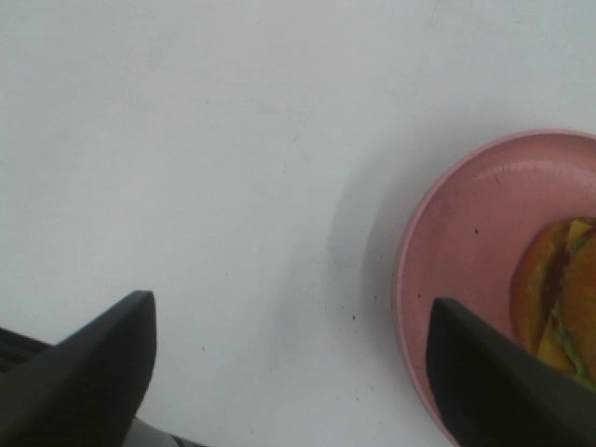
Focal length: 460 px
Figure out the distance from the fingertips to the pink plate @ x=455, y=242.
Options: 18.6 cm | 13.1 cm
18.6 cm
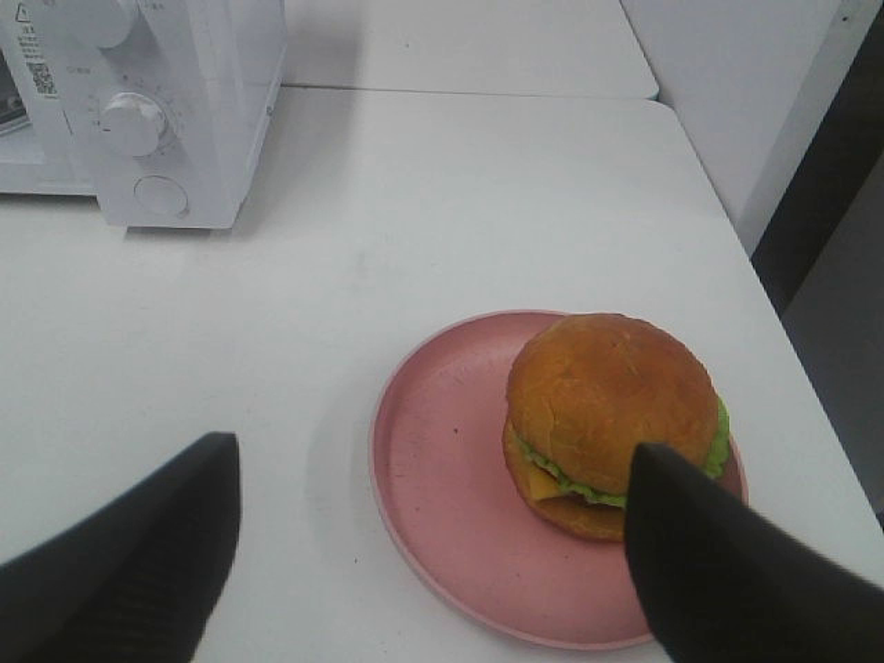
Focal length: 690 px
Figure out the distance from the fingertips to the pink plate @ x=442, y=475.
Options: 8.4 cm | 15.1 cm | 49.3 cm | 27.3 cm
27.3 cm
